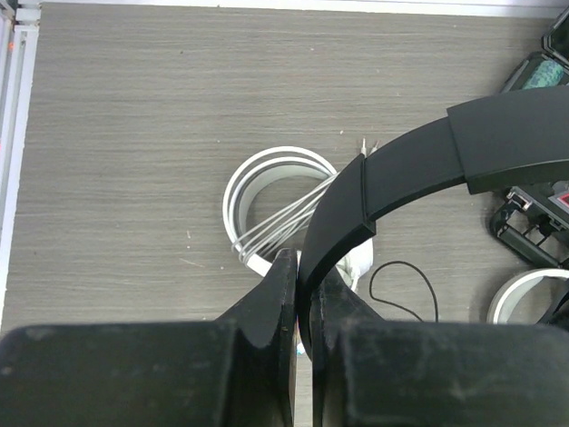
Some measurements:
Q: the depth at the point at (307, 56)?
A: 24.4 inches
Q: the depth at the black headset near (559, 138)?
A: 2.7 inches
Q: the depth at the point at (305, 261)?
A: 4.2 inches
Q: the depth at the point at (412, 282)?
A: 21.9 inches
